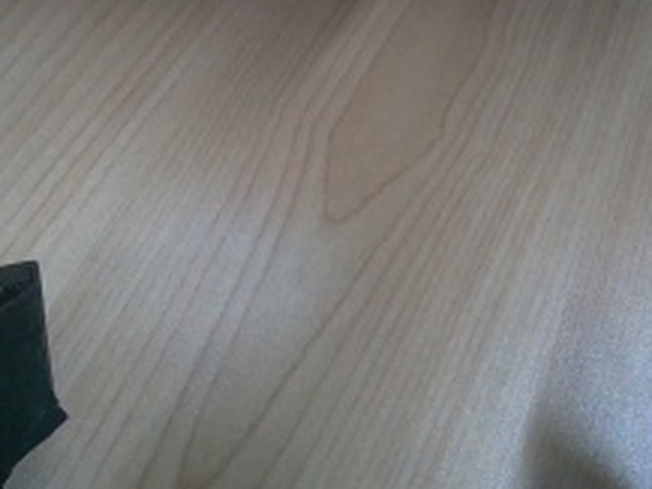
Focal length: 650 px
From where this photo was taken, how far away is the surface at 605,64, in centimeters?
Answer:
15.6
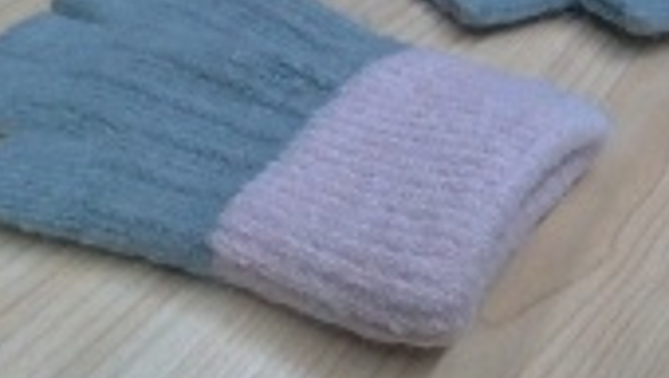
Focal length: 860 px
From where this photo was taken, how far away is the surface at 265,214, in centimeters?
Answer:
16.7
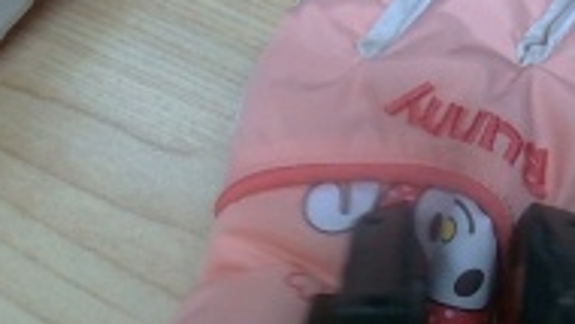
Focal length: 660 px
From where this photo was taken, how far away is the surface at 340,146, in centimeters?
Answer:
11.2
